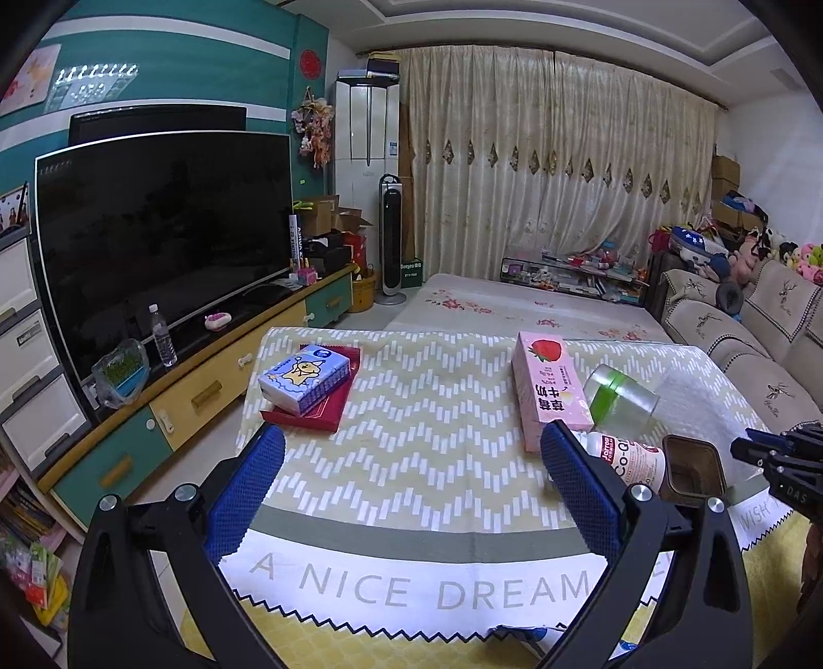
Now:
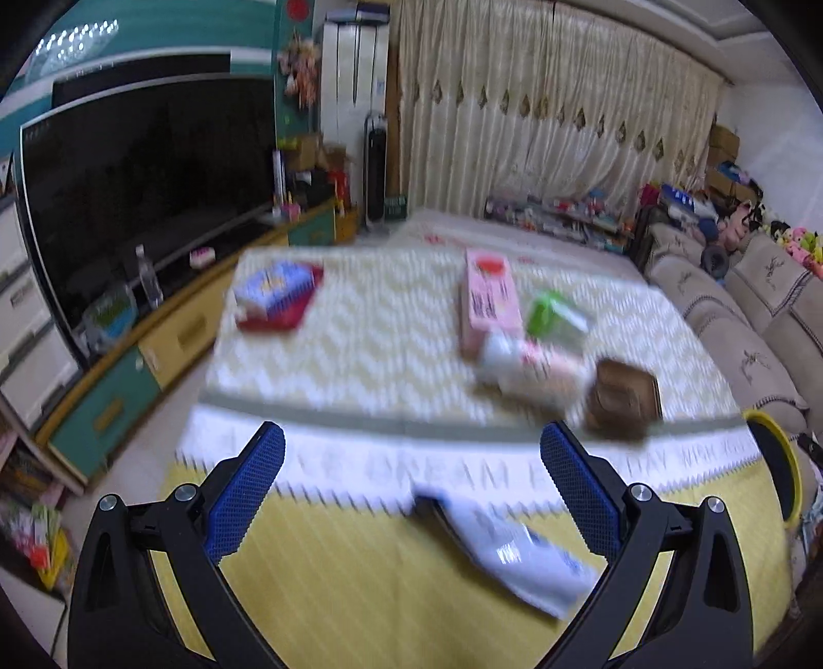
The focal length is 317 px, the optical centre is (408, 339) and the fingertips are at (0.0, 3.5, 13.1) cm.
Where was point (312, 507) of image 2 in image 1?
[375, 642]
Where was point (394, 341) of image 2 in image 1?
[450, 442]
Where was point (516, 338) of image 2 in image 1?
[590, 433]
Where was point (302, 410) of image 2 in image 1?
[350, 525]
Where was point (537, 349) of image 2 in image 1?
[614, 444]
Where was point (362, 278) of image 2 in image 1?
[405, 365]
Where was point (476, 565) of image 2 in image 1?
out of view
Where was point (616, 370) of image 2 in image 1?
[679, 446]
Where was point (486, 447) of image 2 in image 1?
[566, 559]
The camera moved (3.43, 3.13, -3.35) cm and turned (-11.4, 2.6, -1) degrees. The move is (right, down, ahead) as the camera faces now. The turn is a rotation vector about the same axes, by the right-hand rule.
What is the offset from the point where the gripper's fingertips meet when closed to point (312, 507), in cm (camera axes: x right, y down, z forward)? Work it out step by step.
Same point in image 1: (375, 642)
Lens distortion: too large to triangulate
Estimated depth: about 16.9 cm
Right of the camera: about -5.9 cm
Down from the camera: about 10.3 cm
Offset = (right, down, depth) - fingertips = (-5.9, 10.3, 16.9) - (0.0, 3.5, 13.1) = (-5.9, 6.8, 3.8) cm
Is that point where the fingertips would close? no
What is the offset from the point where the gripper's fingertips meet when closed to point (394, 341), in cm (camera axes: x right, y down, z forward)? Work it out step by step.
Same point in image 1: (450, 442)
Lens distortion: small
Without the rotation = (450, 442) rotated by (11.4, -2.6, 1) degrees = (433, 376)
Shift in x = 433 - 394 = 39 px
Pixels from centre = 433 - 408 = 25 px
Depth = (focal length * move right - pixels from centre * move ahead) / shift = (317 * 3.43 - 25 * (-3.35)) / 39 = (1087.31 - (-83.75)) / 39 = 1171.06 / 39 = 30.0 cm
Right of the camera = (x - centre x) * depth / focal length = (394 - 408) * 30.0 / 317 = -1.3 cm
Down from the camera = (y - centre y) * depth / focal length = (341 - 339) * 30.0 / 317 = 0.2 cm
Offset = (right, down, depth) - fingertips = (-1.3, 0.2, 30.0) - (0.0, 3.5, 13.1) = (-1.3, -3.3, 16.9) cm
Is that point where the fingertips would close? no
